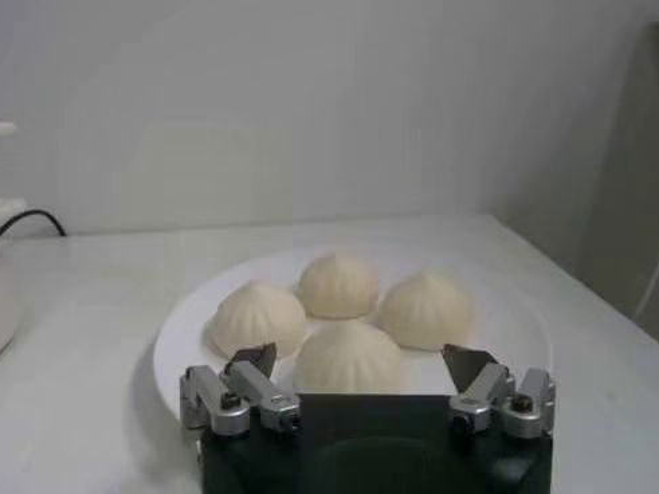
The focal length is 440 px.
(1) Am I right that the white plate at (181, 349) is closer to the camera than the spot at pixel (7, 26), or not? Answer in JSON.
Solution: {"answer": true}
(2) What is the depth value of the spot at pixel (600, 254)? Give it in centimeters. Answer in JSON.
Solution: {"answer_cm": 74.5}
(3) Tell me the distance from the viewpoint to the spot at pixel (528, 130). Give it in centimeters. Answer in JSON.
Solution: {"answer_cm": 64.7}
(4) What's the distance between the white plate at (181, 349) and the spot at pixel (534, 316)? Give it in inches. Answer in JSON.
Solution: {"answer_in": 12.0}
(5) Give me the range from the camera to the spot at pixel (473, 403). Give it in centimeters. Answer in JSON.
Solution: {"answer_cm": 15.0}
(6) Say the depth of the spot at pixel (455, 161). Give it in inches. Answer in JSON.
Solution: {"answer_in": 25.9}
